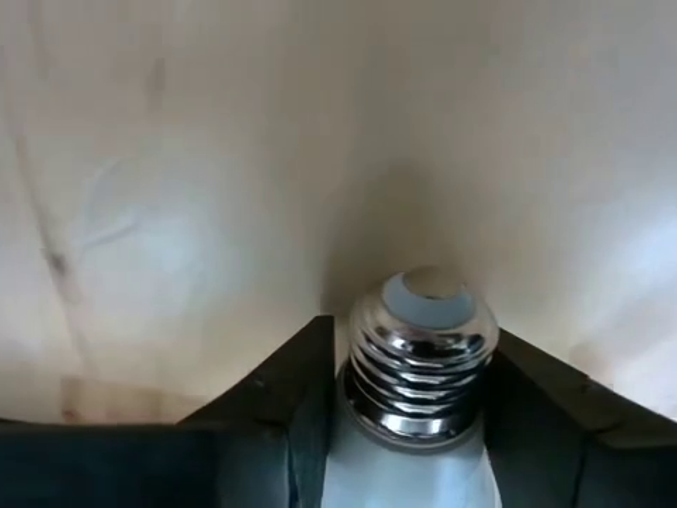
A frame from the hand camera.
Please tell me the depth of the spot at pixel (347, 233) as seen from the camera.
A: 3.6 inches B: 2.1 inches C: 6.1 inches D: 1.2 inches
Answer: A
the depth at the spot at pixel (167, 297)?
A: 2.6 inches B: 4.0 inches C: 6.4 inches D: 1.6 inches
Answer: B
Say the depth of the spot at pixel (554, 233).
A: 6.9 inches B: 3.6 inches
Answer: B
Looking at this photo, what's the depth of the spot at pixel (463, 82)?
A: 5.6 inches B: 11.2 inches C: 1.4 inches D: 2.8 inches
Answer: D
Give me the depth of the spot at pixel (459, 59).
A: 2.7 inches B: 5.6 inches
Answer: A
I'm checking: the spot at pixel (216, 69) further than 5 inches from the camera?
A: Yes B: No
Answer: B
